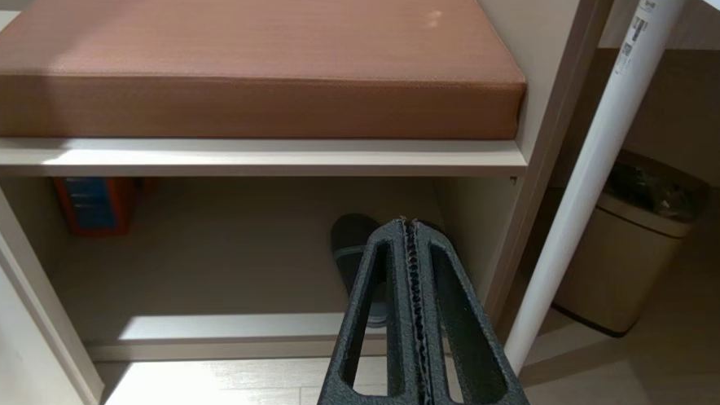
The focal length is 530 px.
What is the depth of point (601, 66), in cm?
61.5
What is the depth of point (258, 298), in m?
0.968
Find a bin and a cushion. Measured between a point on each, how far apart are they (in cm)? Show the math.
Bin: at (656, 196), depth ~ 83.6 cm
Cushion: at (145, 54), depth ~ 64.9 cm
Offset across the image ~ 75.9 cm
Depth offset = 83.6 - 64.9 = 18.7 cm
Straight-line distance = sqrt(offset across the image**2 + depth offset**2) = sqrt(75.9**2 + 18.7**2) = 78.2 cm
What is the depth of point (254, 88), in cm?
64.2
